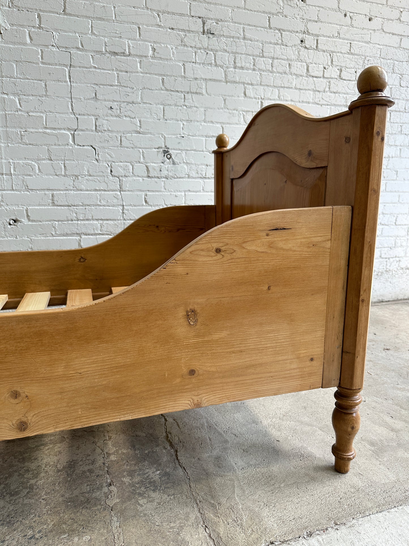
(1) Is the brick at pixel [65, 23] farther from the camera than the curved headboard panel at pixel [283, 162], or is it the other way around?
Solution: The brick.
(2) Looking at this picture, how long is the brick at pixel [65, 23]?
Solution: Around 0.21 m.
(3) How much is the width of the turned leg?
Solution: Around 0.07 m.
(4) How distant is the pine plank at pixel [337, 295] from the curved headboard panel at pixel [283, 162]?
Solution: Around 0.42 m.
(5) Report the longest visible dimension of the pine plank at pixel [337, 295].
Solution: Around 0.43 m.
